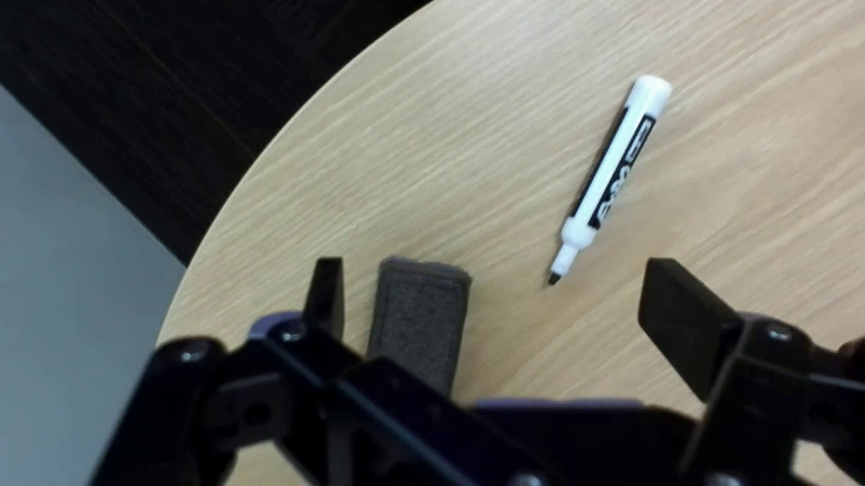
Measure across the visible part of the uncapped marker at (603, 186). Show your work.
Physical size ~ 11.8 cm
Edge pixels: (556, 282), (658, 76)
Size in pixels = sqrt((658 - 556)**2 + (282 - 76)**2) = 230 px
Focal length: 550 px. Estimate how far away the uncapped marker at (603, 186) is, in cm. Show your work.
Depth = focal length * physical size / size in pixels = 550 * 11.8 / 230 = 28.2 cm
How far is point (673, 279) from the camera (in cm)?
14.1
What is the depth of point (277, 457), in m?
0.331
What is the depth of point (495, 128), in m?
0.305
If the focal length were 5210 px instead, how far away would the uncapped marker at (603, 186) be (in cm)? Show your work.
Depth = focal length * physical size / size in pixels = 5210 * 11.8 / 230 = 267.3 cm
